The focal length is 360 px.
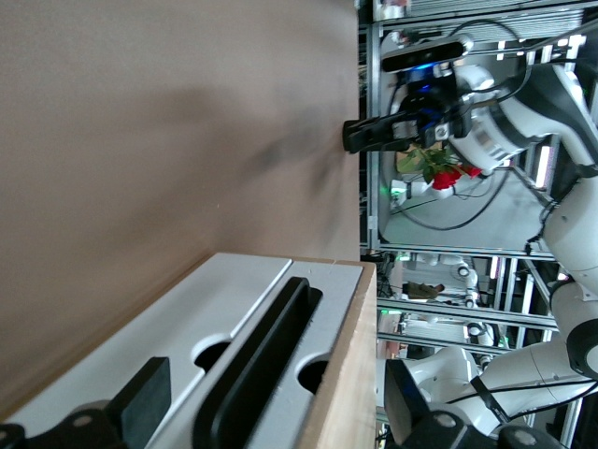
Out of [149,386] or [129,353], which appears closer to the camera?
[149,386]

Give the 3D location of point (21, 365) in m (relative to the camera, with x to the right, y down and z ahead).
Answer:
(-0.191, 0.093, 0.244)

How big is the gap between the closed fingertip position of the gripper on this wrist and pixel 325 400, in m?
0.080

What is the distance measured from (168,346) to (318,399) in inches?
5.20

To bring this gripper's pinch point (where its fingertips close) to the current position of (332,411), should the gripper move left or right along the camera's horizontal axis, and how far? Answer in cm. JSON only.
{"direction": "right", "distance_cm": 2.9}

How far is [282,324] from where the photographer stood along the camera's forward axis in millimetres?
268

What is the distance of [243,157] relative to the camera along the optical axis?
0.531 metres

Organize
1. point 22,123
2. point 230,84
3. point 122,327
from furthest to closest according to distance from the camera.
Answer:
point 230,84 > point 122,327 > point 22,123

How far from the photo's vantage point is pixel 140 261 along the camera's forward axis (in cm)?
34.6

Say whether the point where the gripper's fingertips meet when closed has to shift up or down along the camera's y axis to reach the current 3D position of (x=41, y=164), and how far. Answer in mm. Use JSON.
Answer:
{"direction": "up", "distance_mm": 107}

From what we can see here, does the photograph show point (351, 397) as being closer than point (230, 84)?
Yes

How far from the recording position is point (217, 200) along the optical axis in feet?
1.544

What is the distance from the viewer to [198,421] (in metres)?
0.191

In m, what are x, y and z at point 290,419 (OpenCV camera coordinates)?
(-0.007, 0.114, 0.215)

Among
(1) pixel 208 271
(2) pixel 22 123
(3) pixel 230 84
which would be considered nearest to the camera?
(2) pixel 22 123

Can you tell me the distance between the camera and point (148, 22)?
1.107 feet

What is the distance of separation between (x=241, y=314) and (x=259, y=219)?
28.8cm

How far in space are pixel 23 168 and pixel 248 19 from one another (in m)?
0.401

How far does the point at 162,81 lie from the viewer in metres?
0.359

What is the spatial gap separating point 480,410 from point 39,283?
800 mm

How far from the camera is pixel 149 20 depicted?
33.9 centimetres

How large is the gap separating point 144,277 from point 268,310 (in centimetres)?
15.2

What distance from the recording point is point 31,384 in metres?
0.251

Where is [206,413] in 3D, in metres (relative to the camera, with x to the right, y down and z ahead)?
(-0.051, 0.099, 0.193)

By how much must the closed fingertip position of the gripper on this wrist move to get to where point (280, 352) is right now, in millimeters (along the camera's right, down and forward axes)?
(-5, 29, 103)

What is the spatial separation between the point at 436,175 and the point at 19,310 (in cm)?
103.0

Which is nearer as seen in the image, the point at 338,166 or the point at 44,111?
the point at 44,111
